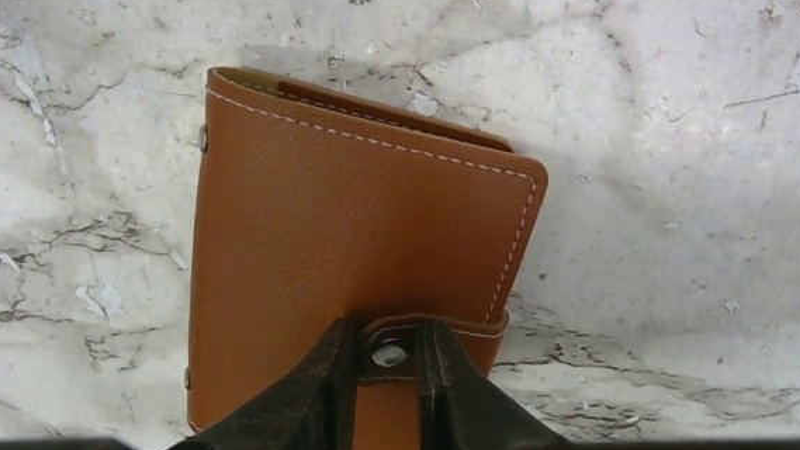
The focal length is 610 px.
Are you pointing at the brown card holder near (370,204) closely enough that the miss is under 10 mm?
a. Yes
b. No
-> b.
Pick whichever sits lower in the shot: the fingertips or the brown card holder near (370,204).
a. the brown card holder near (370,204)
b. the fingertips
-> b.
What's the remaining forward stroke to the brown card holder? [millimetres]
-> 15 mm
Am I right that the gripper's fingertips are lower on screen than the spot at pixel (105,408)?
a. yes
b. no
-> b.
